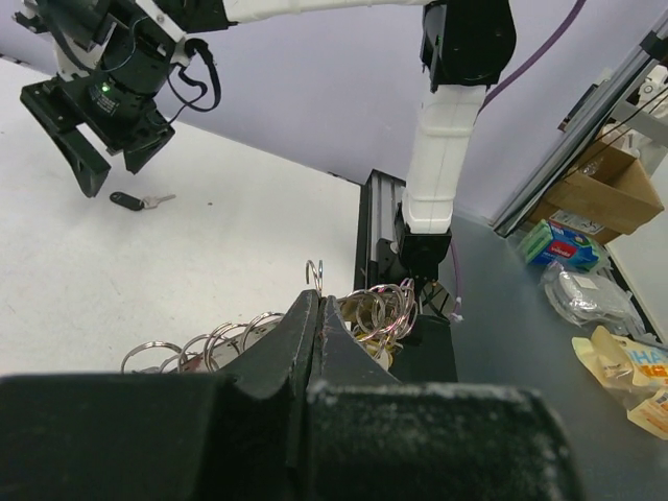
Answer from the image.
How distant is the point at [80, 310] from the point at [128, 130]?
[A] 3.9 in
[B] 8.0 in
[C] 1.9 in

[B] 8.0 in

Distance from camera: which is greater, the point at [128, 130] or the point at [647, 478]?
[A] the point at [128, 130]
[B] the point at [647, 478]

[B] the point at [647, 478]

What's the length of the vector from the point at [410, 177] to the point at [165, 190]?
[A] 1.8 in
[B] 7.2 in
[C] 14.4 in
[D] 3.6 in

[C] 14.4 in

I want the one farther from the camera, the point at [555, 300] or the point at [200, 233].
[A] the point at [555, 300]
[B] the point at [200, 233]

[A] the point at [555, 300]

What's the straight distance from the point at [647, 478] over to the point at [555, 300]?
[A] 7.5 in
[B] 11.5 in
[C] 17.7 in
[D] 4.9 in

[B] 11.5 in

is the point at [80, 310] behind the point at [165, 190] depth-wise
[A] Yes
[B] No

[B] No

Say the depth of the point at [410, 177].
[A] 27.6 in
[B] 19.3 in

[B] 19.3 in

